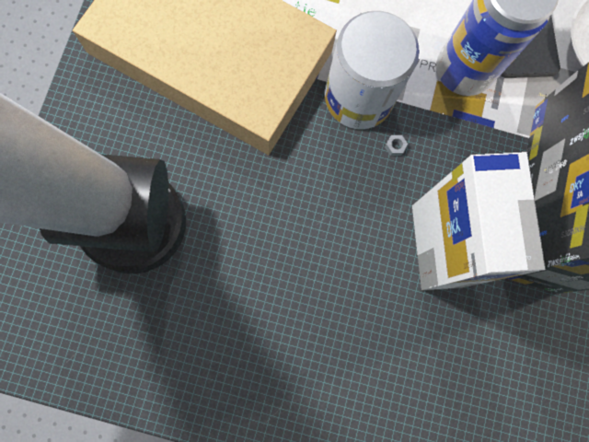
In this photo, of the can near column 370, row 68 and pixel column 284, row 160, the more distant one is pixel column 284, row 160.
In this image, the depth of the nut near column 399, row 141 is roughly 57.2 centimetres.
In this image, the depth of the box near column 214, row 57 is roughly 53.7 centimetres.
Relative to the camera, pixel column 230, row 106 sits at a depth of 52.8 centimetres.
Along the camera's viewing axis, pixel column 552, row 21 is 60.8 centimetres out.
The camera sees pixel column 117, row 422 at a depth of 51.0 centimetres.
